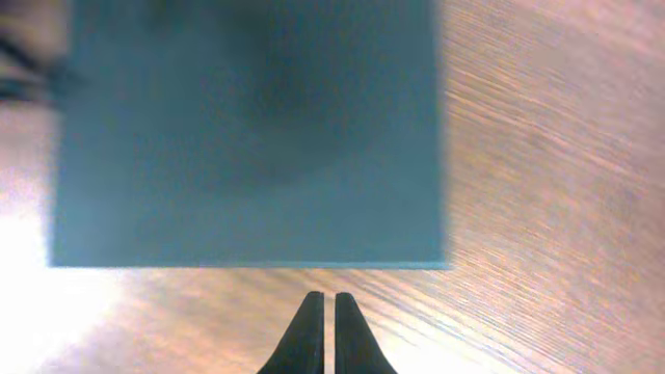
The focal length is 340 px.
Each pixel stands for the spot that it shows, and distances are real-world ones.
Q1. how far away is the spot at (404, 308) from the spot at (445, 348)
A rough figure will do. Spell it out.
A1. four centimetres

Q2. Is the spot at (507, 272) less than 30 centimetres from the camera?
A2. yep

Q3. Measure how far the spot at (536, 330) and the spot at (507, 272) are from each other. A rough figure will do. Spell it out.
A3. five centimetres

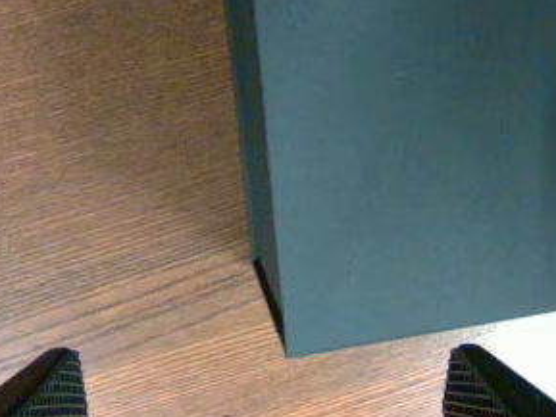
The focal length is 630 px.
Q4. how far away is the spot at (206, 266) from the spot at (485, 33)
A rough figure will do. Spell it out.
A4. fifteen centimetres

Q5. Is the spot at (404, 181) less than 40 centimetres from the camera?
A5. yep

Q6. Measure how far the spot at (37, 31) and the spot at (404, 181) are from each other. A rough figure will do. Spell it out.
A6. sixteen centimetres

